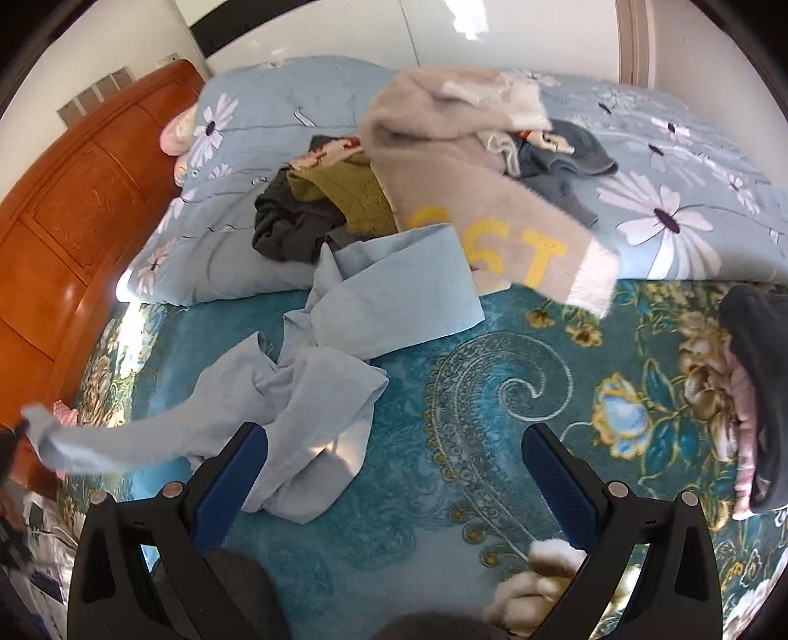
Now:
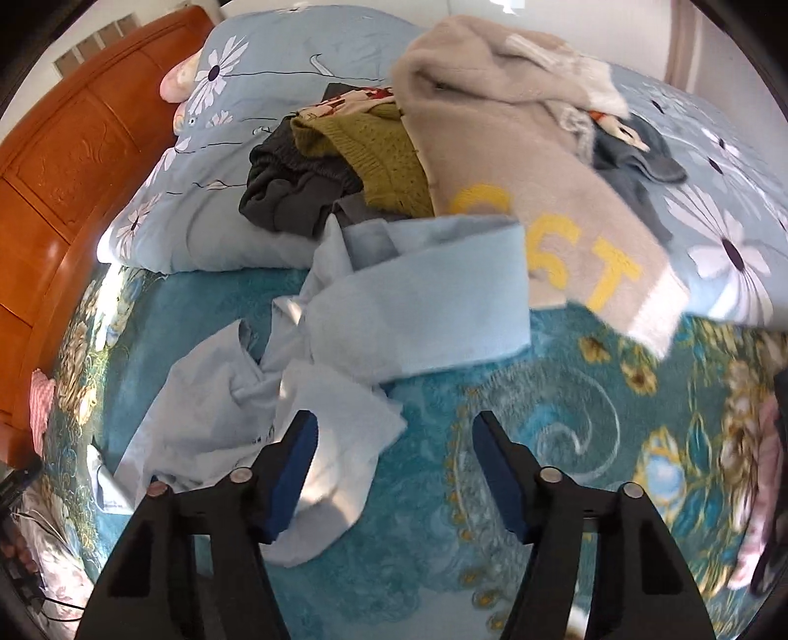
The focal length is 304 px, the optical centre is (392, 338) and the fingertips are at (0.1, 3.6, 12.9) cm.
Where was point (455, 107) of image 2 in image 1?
[406, 152]
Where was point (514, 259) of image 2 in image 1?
[456, 256]
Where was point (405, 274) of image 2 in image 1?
[378, 277]
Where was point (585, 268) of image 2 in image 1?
[517, 255]
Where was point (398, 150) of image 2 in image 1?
[369, 189]
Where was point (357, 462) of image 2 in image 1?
[355, 422]
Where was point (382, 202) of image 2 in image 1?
[360, 230]
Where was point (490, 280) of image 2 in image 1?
[440, 274]
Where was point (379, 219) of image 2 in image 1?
[358, 241]
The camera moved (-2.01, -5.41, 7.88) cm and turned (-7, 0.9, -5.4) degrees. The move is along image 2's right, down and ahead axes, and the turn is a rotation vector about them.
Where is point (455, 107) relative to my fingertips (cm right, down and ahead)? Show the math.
Match in image 1: (406, 152)
Lens distortion: too large to triangulate
Depth by eye ≈ 19.1 cm
Right of the camera ≈ 5.2 cm
Down from the camera ≈ -18.8 cm
From the fingertips = (right, down, depth) − fingertips = (5.2, -18.8, 19.1) − (0.1, 3.6, 12.9) = (5.1, -22.4, 6.2) cm
Would the fingertips close on that exact spot? no
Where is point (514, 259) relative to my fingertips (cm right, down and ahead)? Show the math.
Match in image 1: (456, 256)
Lens distortion: too large to triangulate
Depth by eye ≈ 20.5 cm
Right of the camera ≈ 9.0 cm
Down from the camera ≈ -5.8 cm
From the fingertips = (right, down, depth) − fingertips = (9.0, -5.8, 20.5) − (0.1, 3.6, 12.9) = (8.9, -9.4, 7.6) cm
Would the fingertips close on that exact spot? no
